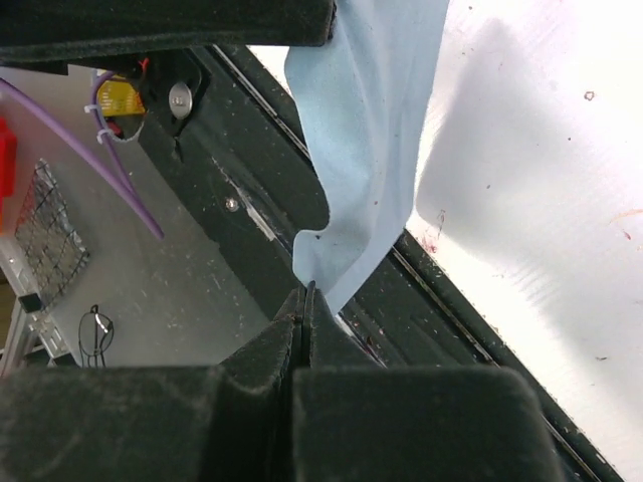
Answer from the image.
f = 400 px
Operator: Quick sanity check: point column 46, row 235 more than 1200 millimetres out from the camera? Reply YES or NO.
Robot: NO
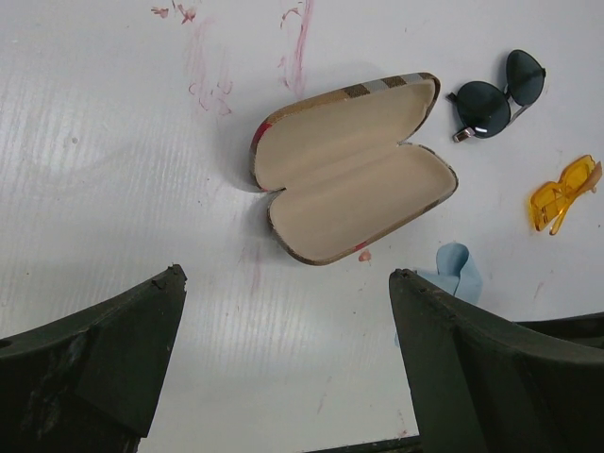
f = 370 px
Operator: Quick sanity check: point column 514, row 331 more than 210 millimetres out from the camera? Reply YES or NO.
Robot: NO
